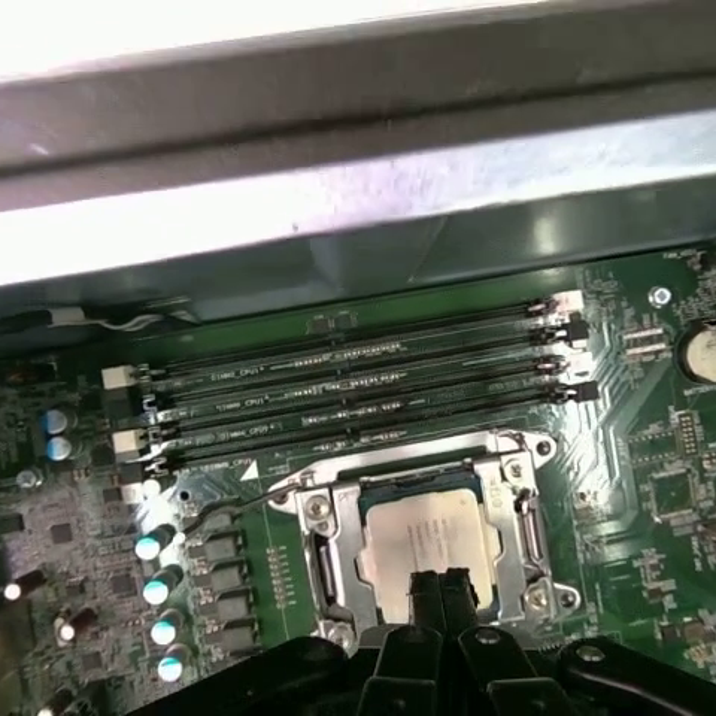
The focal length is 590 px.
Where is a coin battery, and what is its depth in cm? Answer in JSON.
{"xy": [706, 351], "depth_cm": 21.3}
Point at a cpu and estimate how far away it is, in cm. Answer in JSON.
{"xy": [415, 536], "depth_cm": 20.3}
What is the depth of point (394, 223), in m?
0.061
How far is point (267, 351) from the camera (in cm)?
20.6
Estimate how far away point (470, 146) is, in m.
0.060
